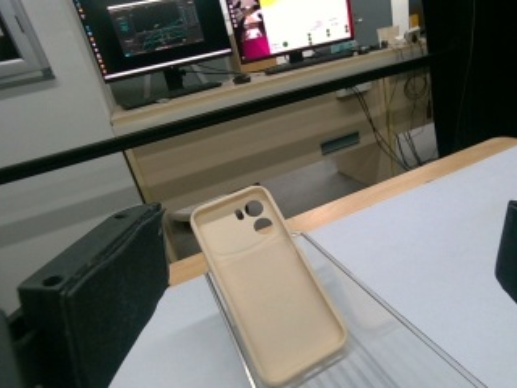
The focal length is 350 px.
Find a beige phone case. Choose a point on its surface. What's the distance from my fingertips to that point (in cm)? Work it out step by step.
Where the fingertips would meet: at (323, 217), depth ~ 11.4 cm
Beige phone case: at (291, 328), depth ~ 29.3 cm
Ahead = object depth - fingertip depth = 29.3 - 11.4 = 17.9 cm
Right of the fingertips ~ -1.1 cm
Down from the fingertips ~ 10.6 cm
Total distance = sqrt(ahead**2 + right**2 + down**2) = sqrt(17.9**2 + (-1.1)**2 + 10.6**2) = 20.8 cm
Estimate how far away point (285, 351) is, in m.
0.284
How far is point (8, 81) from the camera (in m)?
1.109
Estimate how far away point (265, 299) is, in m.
0.304
